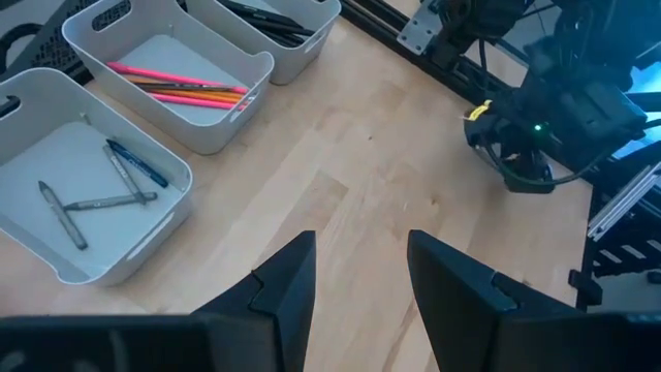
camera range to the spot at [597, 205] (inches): 23
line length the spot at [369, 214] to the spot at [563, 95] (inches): 10
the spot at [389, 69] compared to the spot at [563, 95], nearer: spot at [563, 95]
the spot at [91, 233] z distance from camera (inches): 14
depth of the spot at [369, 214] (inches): 18
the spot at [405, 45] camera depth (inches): 23
